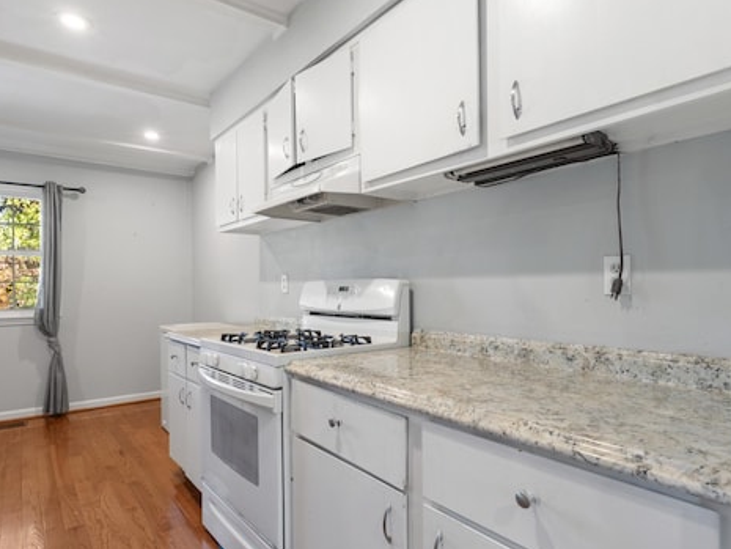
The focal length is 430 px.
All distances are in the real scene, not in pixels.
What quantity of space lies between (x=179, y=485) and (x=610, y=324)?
257cm

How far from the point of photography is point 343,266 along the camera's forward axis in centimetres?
236

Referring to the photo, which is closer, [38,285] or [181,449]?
[181,449]

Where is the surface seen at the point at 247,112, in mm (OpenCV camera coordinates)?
(-699, -948, 2560)

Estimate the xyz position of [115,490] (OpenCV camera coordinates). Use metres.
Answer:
(-1.51, 1.30, 2.51)

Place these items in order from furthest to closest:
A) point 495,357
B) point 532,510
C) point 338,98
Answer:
point 338,98 → point 495,357 → point 532,510

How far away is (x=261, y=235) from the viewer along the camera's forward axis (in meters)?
3.17

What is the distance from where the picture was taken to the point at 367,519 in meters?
1.23

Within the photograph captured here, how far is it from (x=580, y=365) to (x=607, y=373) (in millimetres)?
76

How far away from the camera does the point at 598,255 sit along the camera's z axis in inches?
53.7

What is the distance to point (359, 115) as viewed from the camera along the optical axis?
5.80 ft

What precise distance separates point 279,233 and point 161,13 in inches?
53.3

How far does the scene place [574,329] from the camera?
1.40 meters

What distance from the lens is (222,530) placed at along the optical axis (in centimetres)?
190

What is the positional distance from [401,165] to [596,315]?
0.80 meters

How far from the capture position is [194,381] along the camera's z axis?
94.9 inches

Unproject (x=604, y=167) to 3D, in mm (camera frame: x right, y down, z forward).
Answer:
(716, -320, 1358)

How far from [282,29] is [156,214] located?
10.1 feet

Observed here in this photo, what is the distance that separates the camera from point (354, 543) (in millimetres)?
1263

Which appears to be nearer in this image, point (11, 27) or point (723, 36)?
point (723, 36)

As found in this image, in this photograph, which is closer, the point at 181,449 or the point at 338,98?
the point at 338,98

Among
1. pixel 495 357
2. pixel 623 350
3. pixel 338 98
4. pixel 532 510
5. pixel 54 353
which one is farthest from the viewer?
pixel 54 353

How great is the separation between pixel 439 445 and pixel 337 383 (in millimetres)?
388
